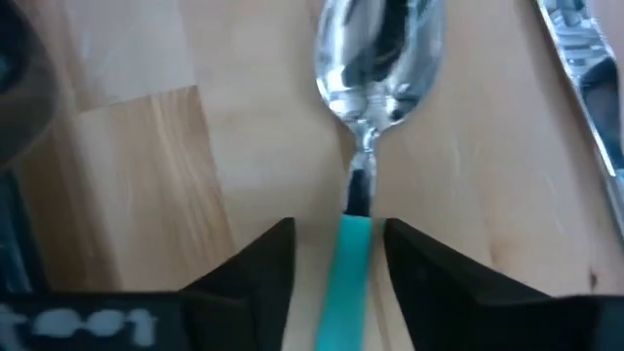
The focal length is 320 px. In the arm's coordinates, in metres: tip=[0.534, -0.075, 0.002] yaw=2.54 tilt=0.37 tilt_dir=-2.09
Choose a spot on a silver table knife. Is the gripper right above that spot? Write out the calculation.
Silver table knife: at (581, 45)
Spot straight below the gripper: (343, 234)
Gap right in the picture ≈ 0.075 m
Gap up in the picture ≈ 0.061 m
Picture right, in the arm's axes = (cos(yaw), sin(yaw)) = (cos(2.54), sin(2.54)) = (-0.824, 0.566)
Picture up, in the arm's axes = (-sin(yaw), cos(yaw)) = (-0.566, -0.824)
Move = gap right × picture right + gap up × picture up = 0.075 × (-0.824, 0.566) + 0.061 × (-0.566, -0.824) = (-0.096, -0.008) m
Target = tip + move = (0.534, -0.075) + (-0.096, -0.008) = (0.438, -0.083) m
Distance to move = √((-0.096)² + (-0.008)²) = 0.096 m
Lined up (within 0.02 m)? 0.096 ≥ 0.02, so no
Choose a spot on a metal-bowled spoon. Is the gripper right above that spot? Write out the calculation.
Metal-bowled spoon: at (380, 39)
Spot straight below the gripper: (343, 234)
Gap right in the picture ≈ 0.010 m
Gap up in the picture ≈ 0.060 m
Picture right, in the arm's axes = (cos(yaw), sin(yaw)) = (cos(2.54), sin(2.54)) = (-0.824, 0.566)
Picture up, in the arm's axes = (-sin(yaw), cos(yaw)) = (-0.566, -0.824)
Move = gap right × picture right + gap up × picture up = 0.010 × (-0.824, 0.566) + 0.060 × (-0.566, -0.824) = (-0.042, -0.044) m
Target = tip + move = (0.534, -0.075) + (-0.042, -0.044) = (0.492, -0.119) m
Distance to move = √((-0.042)² + (-0.044)²) = 0.061 m
Lined up (within 0.02 m)? 0.061 ≥ 0.02, so no
